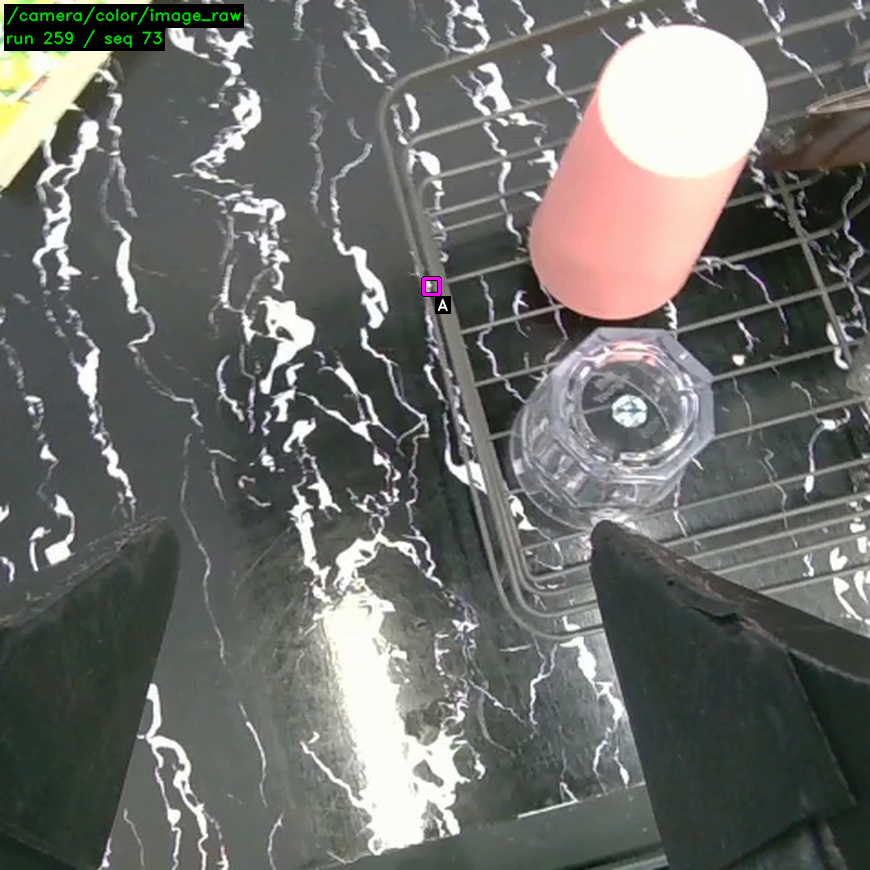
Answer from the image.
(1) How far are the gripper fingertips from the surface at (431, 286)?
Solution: about 28.8 centimetres
